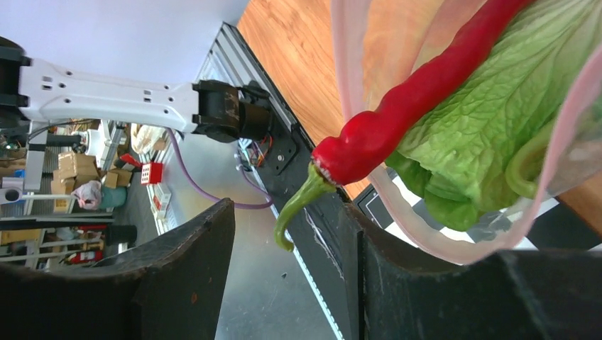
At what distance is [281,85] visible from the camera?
54.4cm

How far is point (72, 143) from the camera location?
124.2cm

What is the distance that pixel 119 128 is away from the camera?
4.020ft

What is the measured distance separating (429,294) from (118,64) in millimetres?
781

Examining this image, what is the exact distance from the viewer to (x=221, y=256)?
0.123 meters

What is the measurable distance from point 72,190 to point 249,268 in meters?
4.037

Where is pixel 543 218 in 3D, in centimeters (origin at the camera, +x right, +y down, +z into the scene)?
(19.9, 4.1, 24.4)

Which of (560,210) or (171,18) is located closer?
(560,210)

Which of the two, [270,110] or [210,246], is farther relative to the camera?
[270,110]

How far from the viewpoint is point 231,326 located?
1.985ft

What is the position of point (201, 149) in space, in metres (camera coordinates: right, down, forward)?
(-0.232, -0.045, 0.736)

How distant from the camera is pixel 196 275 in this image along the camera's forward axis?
9.5 cm

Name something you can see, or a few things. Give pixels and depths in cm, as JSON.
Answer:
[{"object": "red chili", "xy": [419, 99], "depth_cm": 14.5}]

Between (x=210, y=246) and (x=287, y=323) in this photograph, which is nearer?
(x=210, y=246)

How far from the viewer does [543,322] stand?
1.17 inches

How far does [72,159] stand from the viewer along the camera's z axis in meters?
3.498

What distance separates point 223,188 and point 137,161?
50.8 centimetres

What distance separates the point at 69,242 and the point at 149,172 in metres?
4.101
